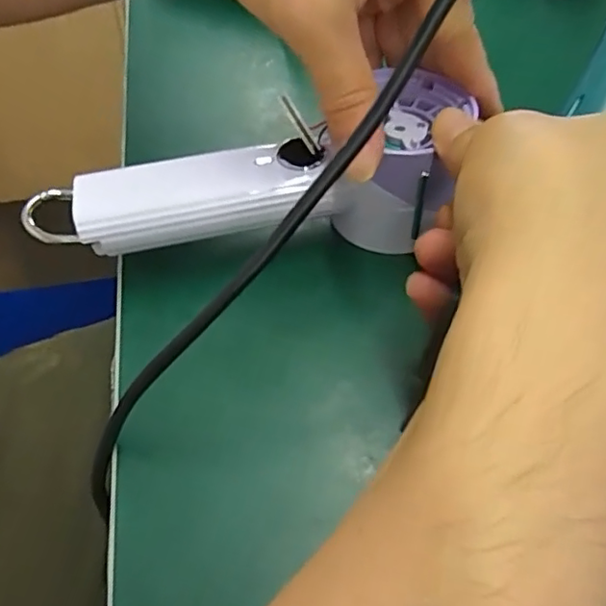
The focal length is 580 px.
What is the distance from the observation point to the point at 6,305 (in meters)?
0.855

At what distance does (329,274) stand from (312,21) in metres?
0.110

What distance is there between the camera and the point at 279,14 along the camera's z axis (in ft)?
0.674

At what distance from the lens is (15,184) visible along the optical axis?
0.593 m

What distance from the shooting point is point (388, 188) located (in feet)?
0.801

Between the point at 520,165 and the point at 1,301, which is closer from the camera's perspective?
the point at 520,165

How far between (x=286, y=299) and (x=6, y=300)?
72.4cm

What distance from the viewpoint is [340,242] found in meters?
0.281

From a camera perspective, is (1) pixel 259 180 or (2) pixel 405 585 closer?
(2) pixel 405 585

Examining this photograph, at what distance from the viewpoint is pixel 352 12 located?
0.686ft

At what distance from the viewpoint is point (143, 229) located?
0.245 metres

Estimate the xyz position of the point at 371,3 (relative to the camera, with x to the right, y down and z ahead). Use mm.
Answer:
(30, -130, 254)

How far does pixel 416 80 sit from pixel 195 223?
12.0 centimetres

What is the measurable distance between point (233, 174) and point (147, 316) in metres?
0.075

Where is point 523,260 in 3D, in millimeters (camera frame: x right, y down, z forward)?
(44, -9, 117)

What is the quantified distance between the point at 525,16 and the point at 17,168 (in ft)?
1.601

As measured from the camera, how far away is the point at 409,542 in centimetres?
9.5

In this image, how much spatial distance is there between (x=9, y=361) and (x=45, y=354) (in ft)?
0.106

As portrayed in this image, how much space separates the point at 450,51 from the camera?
243mm

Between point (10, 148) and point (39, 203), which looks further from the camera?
point (10, 148)

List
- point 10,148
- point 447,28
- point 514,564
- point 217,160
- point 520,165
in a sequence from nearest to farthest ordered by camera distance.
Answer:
point 514,564 < point 520,165 < point 447,28 < point 217,160 < point 10,148

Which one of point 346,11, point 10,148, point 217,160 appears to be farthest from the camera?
point 10,148

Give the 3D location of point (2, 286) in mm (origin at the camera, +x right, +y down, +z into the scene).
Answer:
(-437, -24, 849)
